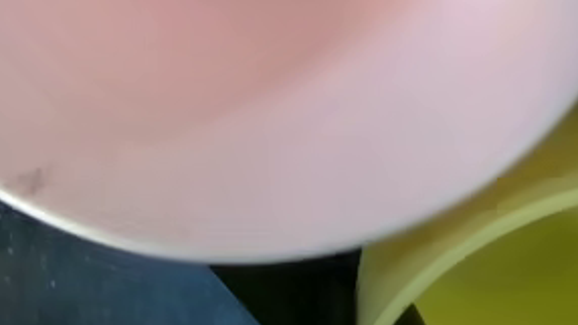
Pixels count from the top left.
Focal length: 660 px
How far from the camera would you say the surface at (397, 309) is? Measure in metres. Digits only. 0.075
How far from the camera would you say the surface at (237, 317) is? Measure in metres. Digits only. 0.176
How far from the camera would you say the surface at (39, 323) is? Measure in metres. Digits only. 0.180
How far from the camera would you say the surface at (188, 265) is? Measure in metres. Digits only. 0.170
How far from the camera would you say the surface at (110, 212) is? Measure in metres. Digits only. 0.065
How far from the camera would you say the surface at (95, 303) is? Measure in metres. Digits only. 0.176
